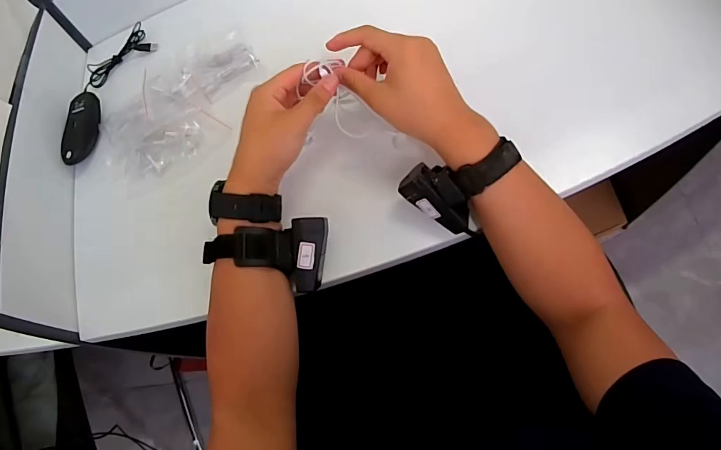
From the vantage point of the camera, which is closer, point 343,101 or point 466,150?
point 466,150

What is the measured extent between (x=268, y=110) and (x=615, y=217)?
1.062 meters

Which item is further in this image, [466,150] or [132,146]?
[132,146]

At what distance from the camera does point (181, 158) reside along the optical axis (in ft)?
1.572

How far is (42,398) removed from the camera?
0.692 m

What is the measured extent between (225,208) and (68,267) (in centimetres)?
28.2

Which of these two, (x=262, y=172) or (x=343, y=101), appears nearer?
(x=262, y=172)

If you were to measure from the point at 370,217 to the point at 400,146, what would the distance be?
0.273 ft

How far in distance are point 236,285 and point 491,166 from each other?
24.0cm

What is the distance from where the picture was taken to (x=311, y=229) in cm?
39.5

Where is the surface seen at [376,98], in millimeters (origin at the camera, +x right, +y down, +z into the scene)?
(14, -110, 368)

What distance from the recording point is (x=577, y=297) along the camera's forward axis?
1.154ft

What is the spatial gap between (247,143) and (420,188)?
159 millimetres

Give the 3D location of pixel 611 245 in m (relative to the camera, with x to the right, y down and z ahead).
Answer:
(0.699, 0.088, 1.087)

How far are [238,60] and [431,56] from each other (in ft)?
0.892

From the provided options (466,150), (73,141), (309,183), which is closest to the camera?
(466,150)

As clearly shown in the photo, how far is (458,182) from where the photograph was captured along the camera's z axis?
14.59 inches

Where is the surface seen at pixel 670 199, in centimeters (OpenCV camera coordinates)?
(95.1, -2.5, 110.3)

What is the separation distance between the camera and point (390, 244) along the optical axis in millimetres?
431

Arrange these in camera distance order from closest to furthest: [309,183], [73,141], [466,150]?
[466,150], [309,183], [73,141]

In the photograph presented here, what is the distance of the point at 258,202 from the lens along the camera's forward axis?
1.219ft

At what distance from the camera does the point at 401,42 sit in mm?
343

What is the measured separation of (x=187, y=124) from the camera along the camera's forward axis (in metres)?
0.478
